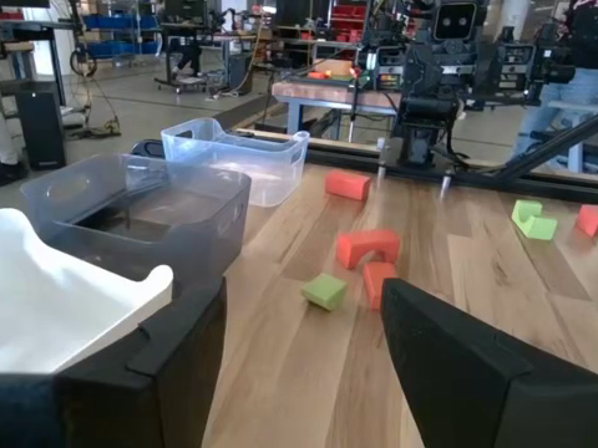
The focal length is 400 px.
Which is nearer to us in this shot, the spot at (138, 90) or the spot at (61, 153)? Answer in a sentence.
The spot at (61, 153) is closer to the camera.
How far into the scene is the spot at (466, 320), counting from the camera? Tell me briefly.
Roughly 0.3 ft from the viewpoint.
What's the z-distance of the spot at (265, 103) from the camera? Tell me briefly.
14.0 ft.
